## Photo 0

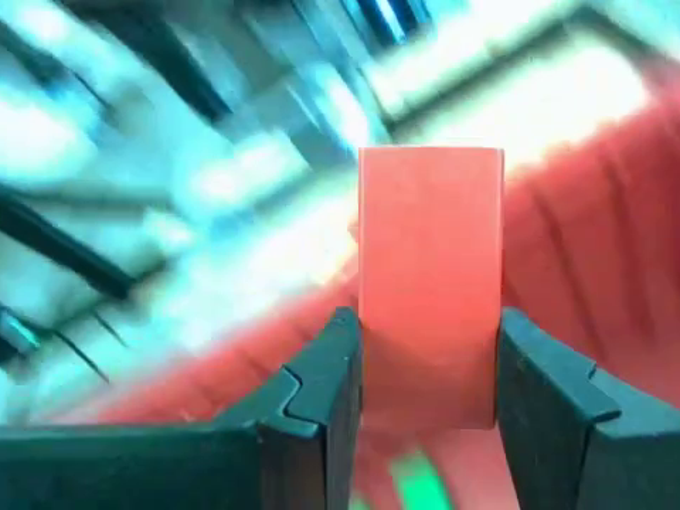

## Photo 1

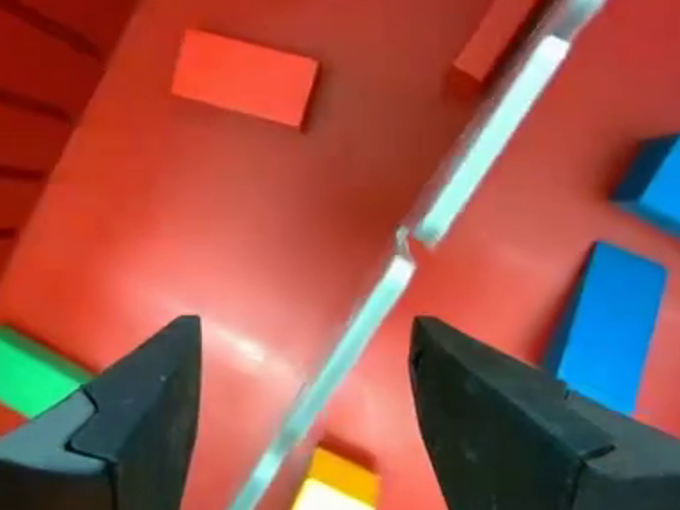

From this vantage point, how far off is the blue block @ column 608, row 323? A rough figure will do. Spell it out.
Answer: Twenty-three centimetres.
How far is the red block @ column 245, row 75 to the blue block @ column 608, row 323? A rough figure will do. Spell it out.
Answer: Eighteen centimetres.
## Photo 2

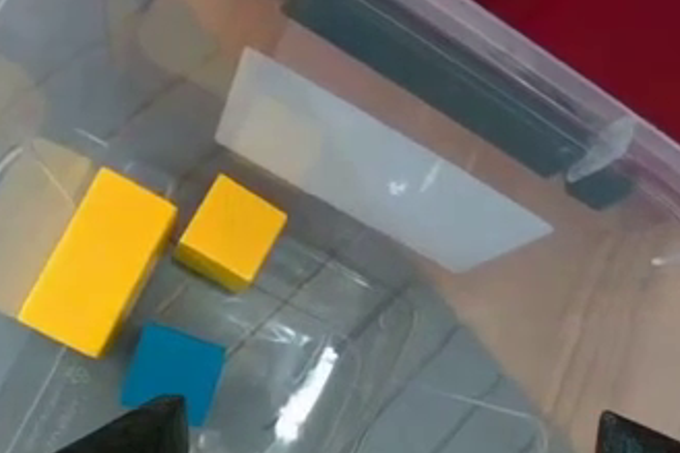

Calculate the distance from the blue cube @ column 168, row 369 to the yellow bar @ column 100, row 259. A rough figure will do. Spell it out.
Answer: Five centimetres.
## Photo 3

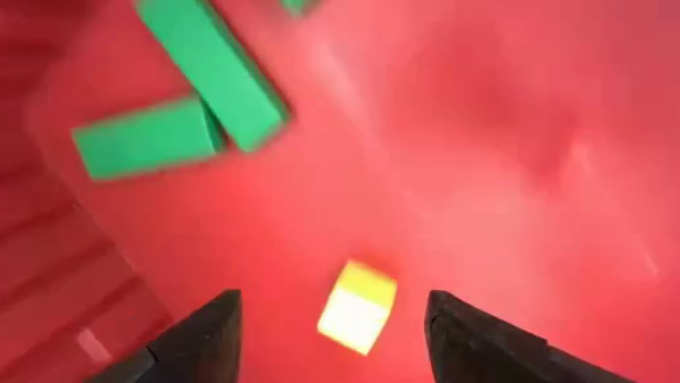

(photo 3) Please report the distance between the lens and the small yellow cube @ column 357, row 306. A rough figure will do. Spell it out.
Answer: Twenty-two centimetres.
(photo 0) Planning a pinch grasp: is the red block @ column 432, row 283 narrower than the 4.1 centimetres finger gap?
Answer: Yes.
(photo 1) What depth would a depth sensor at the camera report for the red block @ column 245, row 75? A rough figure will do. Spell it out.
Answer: Twenty-five centimetres.
